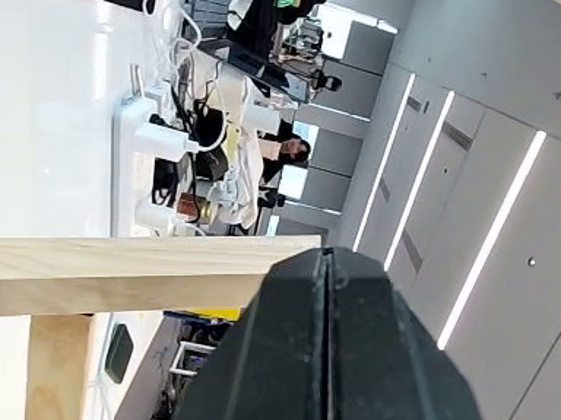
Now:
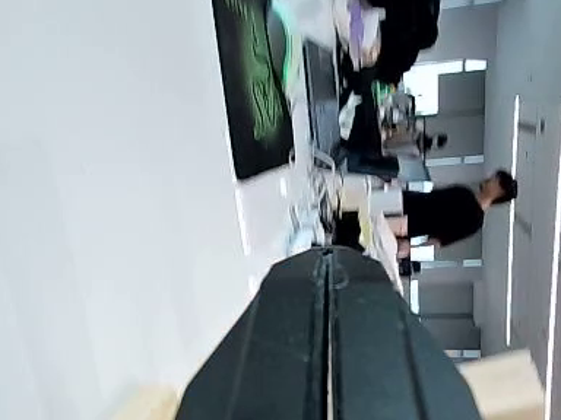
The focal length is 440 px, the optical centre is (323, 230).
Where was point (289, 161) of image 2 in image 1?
[144, 8]
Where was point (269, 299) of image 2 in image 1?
on the gripper
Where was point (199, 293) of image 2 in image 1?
out of view
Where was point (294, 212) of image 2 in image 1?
[136, 73]
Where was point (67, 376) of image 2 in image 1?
out of view
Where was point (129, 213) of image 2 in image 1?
out of view
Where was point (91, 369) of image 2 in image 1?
out of view
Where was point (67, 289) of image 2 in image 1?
out of view
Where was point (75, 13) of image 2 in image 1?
out of view
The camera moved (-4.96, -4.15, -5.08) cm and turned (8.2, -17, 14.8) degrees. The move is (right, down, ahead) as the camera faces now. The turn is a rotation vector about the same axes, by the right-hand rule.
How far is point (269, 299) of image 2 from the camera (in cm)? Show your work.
Same point in image 1: it moves with the camera, so can't triangulate
Depth ≈ 7.3 cm
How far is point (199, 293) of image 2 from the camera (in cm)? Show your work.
Same point in image 1: out of view, so can't triangulate
Depth ≈ 38.1 cm
